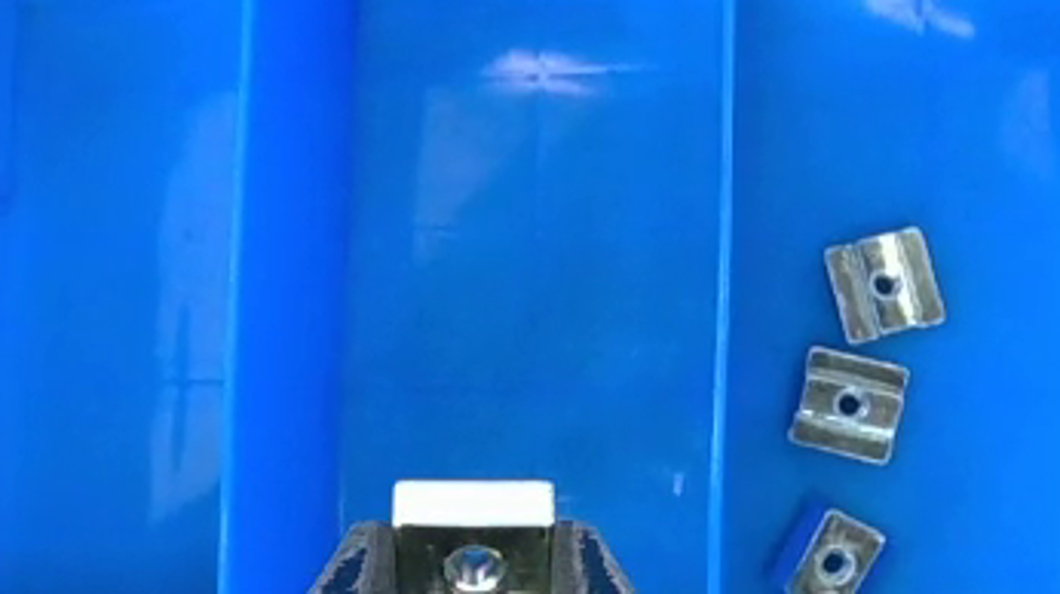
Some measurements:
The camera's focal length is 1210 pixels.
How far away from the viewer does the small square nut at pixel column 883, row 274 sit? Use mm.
234
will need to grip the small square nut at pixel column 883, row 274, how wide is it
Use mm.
19
